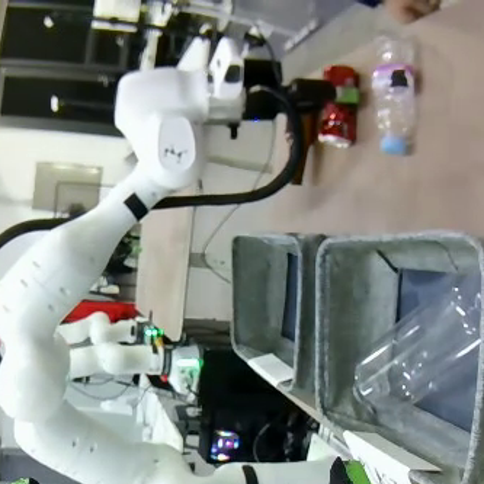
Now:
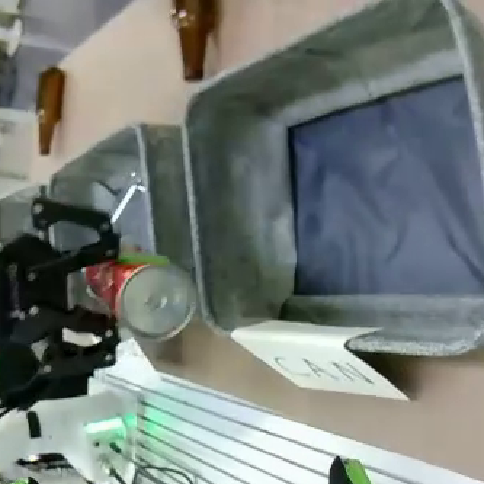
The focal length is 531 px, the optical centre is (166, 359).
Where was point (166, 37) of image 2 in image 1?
[475, 82]
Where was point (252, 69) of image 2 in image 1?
out of view
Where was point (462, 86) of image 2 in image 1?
out of view
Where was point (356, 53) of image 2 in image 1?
out of view
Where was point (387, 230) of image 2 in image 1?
out of view
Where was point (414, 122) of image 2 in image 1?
out of view
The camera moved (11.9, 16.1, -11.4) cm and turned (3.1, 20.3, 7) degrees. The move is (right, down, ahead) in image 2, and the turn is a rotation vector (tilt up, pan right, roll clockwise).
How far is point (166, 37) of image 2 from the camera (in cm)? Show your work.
Match in image 1: (475, 82)
Lens distortion: too large to triangulate
Depth by eye ~ 66.5 cm
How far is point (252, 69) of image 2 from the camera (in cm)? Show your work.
Match in image 1: out of view, so can't triangulate
Depth by eye ~ 37.5 cm
